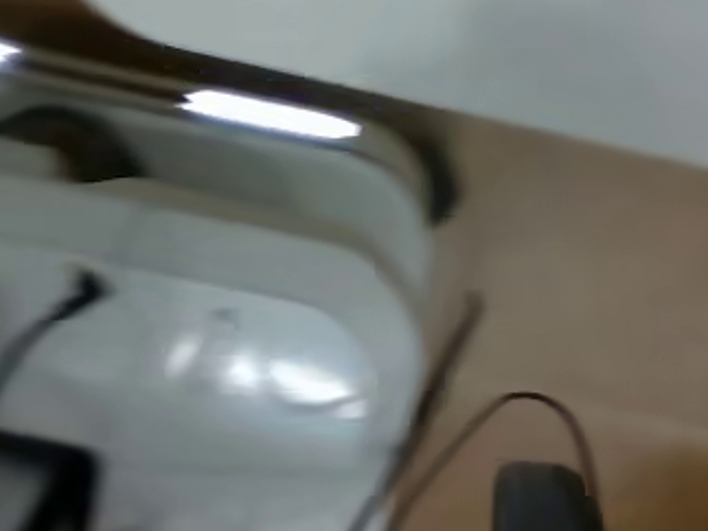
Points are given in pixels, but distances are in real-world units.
straight-line distance the spot at (542, 58) to the spot at (362, 330): 11 centimetres
straight-line distance the spot at (143, 231) to the spot at (351, 349): 8 centimetres
straight-line distance the spot at (704, 303) to the spot at (671, 113): 49 centimetres
the spot at (542, 58) camera range: 37 centimetres
nearest to cam (the spot at (351, 349)|the spot at (393, 200)): the spot at (351, 349)
front-most of the spot at (704, 303), the spot at (143, 231): the spot at (143, 231)
